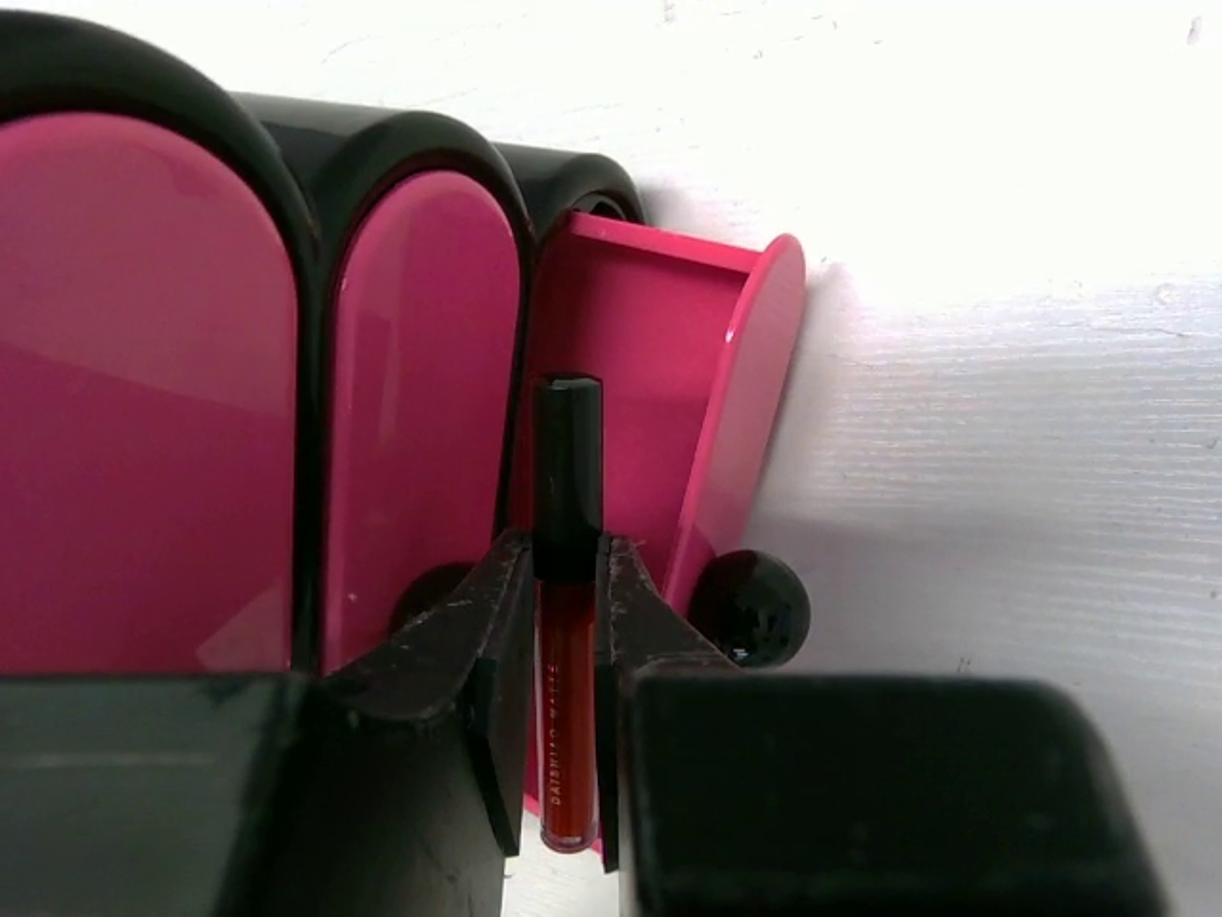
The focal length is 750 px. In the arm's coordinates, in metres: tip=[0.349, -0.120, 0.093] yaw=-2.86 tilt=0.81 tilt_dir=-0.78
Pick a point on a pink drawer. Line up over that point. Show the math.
Pink drawer: pixel (657, 363)
Where the gripper would land: (709, 472)
Offset right in the picture ≈ -0.011 m
Offset up in the picture ≈ 0.032 m
Picture right, in the arm's axes = (cos(yaw), sin(yaw)) = (cos(-2.86), sin(-2.86)) = (-0.961, -0.278)
Picture up, in the arm's axes = (-sin(yaw), cos(yaw)) = (0.278, -0.961)
Move = offset right * picture right + offset up * picture up = -0.011 * (-0.961, -0.278) + 0.032 * (0.278, -0.961) = (0.019, -0.028) m
New position = tip + move = (0.349, -0.120) + (0.019, -0.028) = (0.368, -0.148) m
Length of the move = sqrt(0.019^2 + (-0.028)^2) = 0.034 m
Lined up before moving (within 0.02 m)? 0.034 >= 0.02, so no
